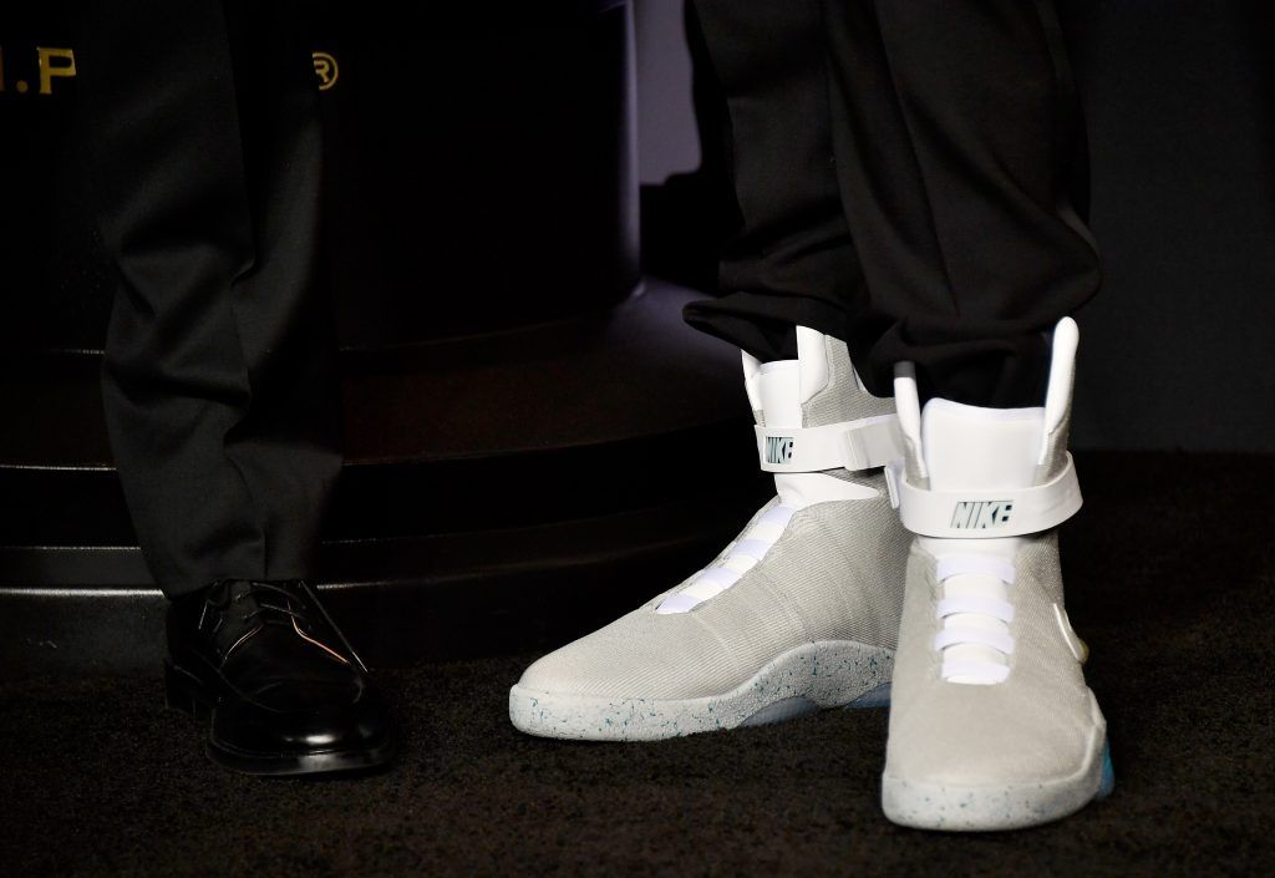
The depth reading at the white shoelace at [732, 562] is 1171 millimetres.
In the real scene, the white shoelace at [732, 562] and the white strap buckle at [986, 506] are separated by 174 millimetres, point to point.
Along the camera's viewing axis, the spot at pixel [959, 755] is 983 millimetres out.
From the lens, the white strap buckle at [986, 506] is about 1059 millimetres away.
